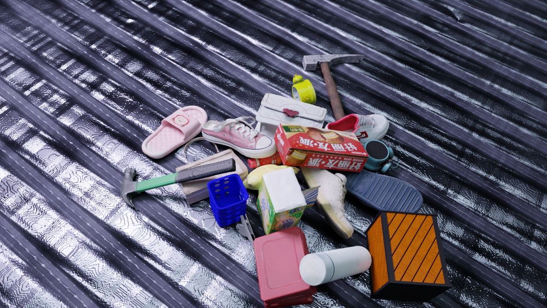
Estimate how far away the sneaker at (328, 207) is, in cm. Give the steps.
Edges: (315, 168), (350, 237)
Physical span parallel to the image plane ≈ 20.7 cm
Span in pixels = √((350 - 315)² + (237 - 168)²) = 77 px
Focal length ≈ 390 px
Distance from the camera = focal length × physical span / span in pixels = 390 × 20.7 / 77 = 104.8 cm
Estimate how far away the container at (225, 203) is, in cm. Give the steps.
Edges: (220, 177), (237, 221)
Physical span parallel to the image plane ≈ 12.1 cm
Span in pixels = √((237 - 220)² + (221 - 177)²) = 47 px
Distance from the camera = focal length × physical span / span in pixels = 390 × 12.1 / 47 = 100.4 cm
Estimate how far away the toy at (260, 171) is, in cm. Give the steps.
Edges: (246, 188), (296, 167)
Physical span parallel to the image plane ≈ 14.2 cm
Span in pixels = √((296 - 246)² + (188 - 167)²) = 54 px
Distance from the camera = focal length × physical span / span in pixels = 390 × 14.2 / 54 = 102.6 cm
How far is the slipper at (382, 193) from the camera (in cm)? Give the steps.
Edges: (345, 183), (422, 203)
Physical span parallel to the image plane ≈ 22.0 cm
Span in pixels = √((422 - 345)² + (203 - 183)²) = 80 px
Distance from the camera = focal length × physical span / span in pixels = 390 × 22.0 / 80 = 107.2 cm
